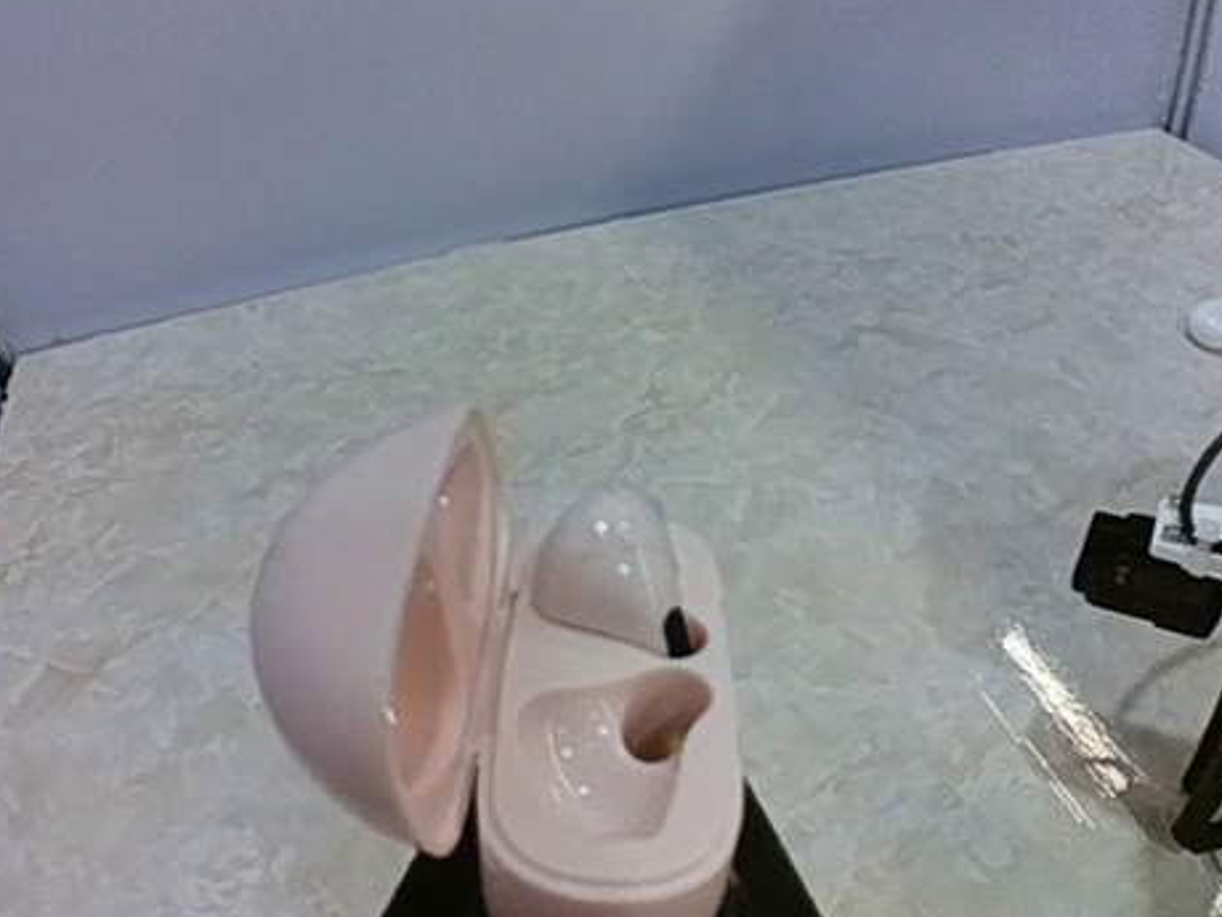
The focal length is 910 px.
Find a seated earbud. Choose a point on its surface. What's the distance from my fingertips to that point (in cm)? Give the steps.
Where the fingertips would meet: pixel (597, 808), depth ≈ 9.3 cm
Seated earbud: pixel (604, 570), depth ≈ 8.0 cm
Ahead = object depth - fingertip depth = 8.0 - 9.3 = -1.3 cm
Right of the fingertips ≈ 0.1 cm
Down from the fingertips ≈ -3.2 cm
Straight-line distance = √(ahead² + right² + down²) = √((-1.3)² + 0.1² + (-3.2)²) = 3.5 cm
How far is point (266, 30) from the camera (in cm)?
53.2
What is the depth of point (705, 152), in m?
0.696
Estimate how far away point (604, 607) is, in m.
0.079
